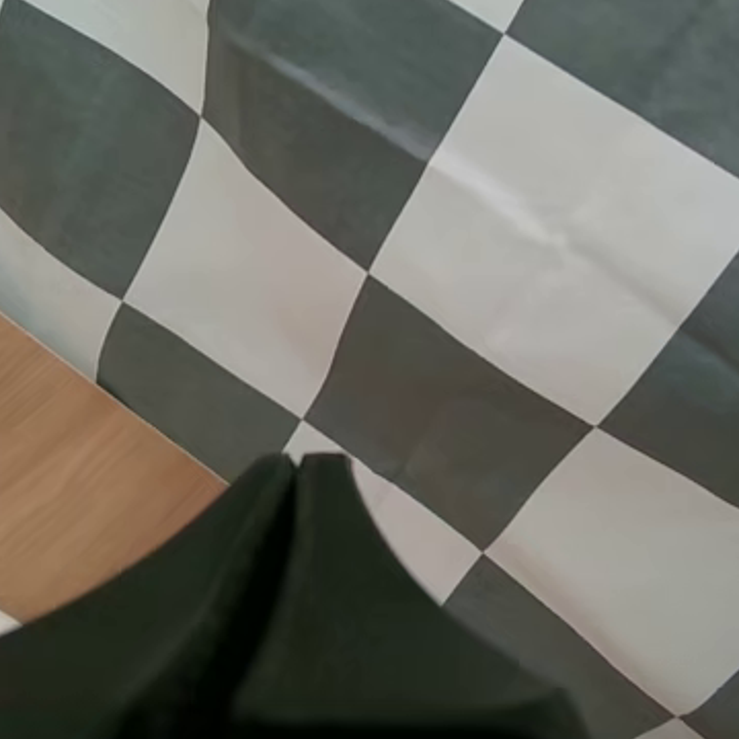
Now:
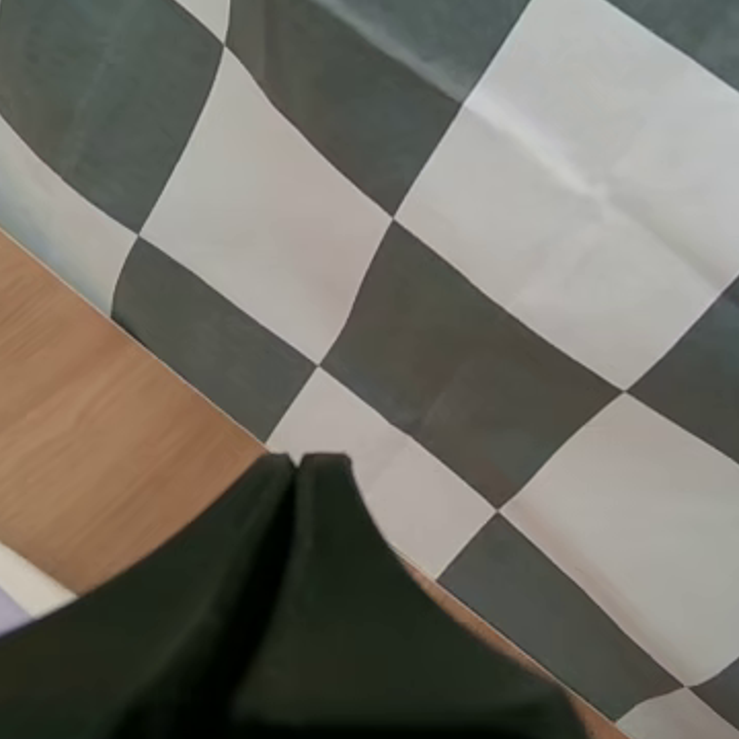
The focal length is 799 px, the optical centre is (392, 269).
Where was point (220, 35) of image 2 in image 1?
[197, 108]
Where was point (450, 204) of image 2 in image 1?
[421, 257]
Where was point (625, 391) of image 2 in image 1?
[595, 426]
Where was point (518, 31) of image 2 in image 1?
[475, 95]
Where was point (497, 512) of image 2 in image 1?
[483, 553]
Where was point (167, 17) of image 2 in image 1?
[145, 93]
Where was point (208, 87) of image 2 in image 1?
[186, 156]
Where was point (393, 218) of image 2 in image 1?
[368, 273]
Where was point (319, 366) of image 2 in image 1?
[303, 420]
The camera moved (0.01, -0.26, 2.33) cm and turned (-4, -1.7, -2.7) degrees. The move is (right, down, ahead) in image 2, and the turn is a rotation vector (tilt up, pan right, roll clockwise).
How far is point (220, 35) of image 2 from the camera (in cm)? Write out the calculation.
In image 1: (197, 108)
Lens distortion: small
Without the rotation = (197, 108) rotated by (4, 1.7, 2.7) degrees = (228, 42)
Disparity in x = 228 - 220 = 8 px, too small to triangulate
Depth ≈ 47.8 cm
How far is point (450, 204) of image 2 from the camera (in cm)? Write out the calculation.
In image 1: (421, 257)
Lens distortion: small
Without the rotation = (421, 257) rotated by (4, 1.7, 2.7) degrees = (447, 203)
Disparity in x = 447 - 450 = -3 px, too small to triangulate
Depth ≈ 43.1 cm
